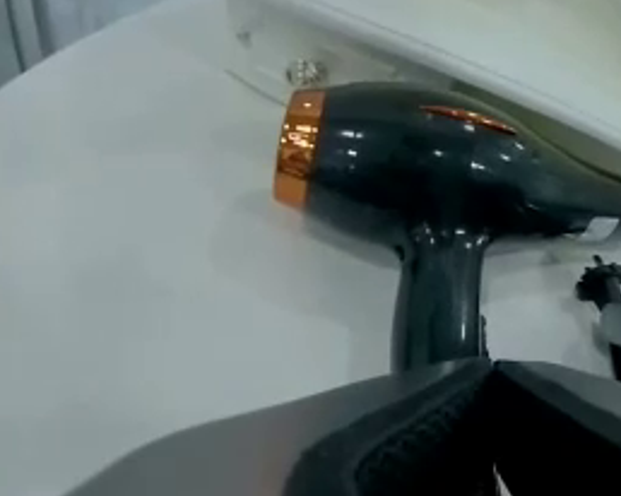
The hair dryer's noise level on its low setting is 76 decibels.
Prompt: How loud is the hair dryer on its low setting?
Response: 76 decibels.

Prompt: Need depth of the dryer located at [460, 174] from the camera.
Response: Roughly 141 millimetres.

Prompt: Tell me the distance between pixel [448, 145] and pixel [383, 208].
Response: Roughly 39 millimetres.

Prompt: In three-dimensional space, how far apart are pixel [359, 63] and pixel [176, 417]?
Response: Roughly 216 millimetres.

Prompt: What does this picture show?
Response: A dark, glossy hair dryer with a copper-coloured end lies on a white surface, with part of a dark gripper at the bottom of the view.

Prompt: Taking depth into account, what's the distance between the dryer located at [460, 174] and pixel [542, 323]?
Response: Roughly 120 millimetres.

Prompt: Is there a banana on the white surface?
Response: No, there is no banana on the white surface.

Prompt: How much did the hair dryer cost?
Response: Can't tell from the photo.

